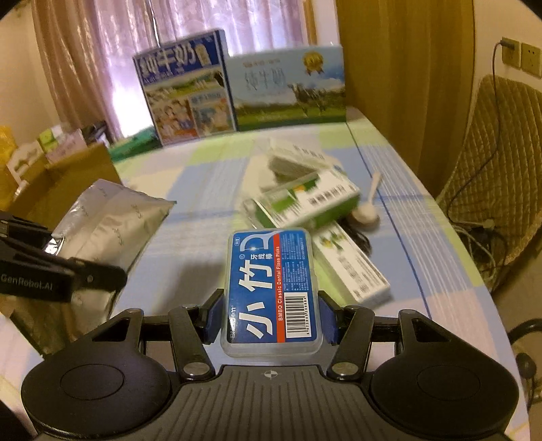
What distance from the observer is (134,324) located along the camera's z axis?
74 mm

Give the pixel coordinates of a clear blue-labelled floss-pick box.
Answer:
(271,281)

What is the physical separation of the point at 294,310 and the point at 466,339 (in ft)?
0.688

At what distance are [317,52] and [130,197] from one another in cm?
51.3

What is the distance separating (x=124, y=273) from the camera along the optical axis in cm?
17.7

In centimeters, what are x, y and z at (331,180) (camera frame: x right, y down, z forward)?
(7.5, -6.7, 30.1)

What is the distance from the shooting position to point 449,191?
754 mm

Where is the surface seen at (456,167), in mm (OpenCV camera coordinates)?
(662, -238, 700)

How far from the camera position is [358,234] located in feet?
0.983

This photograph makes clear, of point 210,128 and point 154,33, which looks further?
point 154,33

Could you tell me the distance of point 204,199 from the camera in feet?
1.376

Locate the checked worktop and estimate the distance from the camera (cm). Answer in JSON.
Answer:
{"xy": [176, 189], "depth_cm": 46.0}

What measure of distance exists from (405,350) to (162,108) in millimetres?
692

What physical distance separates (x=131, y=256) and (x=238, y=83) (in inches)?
19.73

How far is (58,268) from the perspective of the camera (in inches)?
4.36

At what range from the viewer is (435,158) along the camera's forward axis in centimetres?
78.0

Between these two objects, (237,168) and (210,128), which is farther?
(210,128)

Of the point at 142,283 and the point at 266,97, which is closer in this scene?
the point at 142,283

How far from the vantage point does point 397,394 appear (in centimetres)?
4.4
